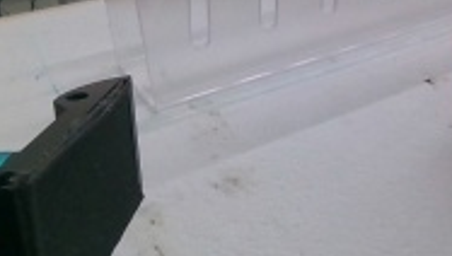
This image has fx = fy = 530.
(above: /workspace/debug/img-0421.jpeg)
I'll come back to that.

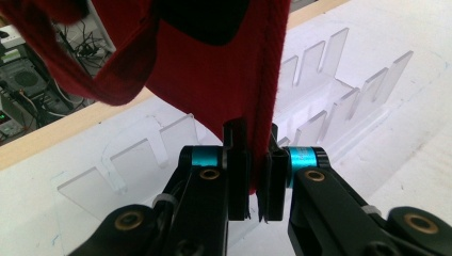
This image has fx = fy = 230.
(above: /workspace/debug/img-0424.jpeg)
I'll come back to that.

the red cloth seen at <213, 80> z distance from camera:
10.7cm
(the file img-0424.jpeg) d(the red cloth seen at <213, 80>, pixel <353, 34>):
33.6cm
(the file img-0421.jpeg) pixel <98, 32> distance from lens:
36.8cm
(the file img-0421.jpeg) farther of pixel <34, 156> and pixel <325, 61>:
pixel <325, 61>
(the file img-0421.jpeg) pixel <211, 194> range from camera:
21.2cm
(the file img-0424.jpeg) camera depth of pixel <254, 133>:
8.3cm
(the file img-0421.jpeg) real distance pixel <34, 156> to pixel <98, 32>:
30.9cm
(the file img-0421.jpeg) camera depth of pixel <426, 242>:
17.7cm
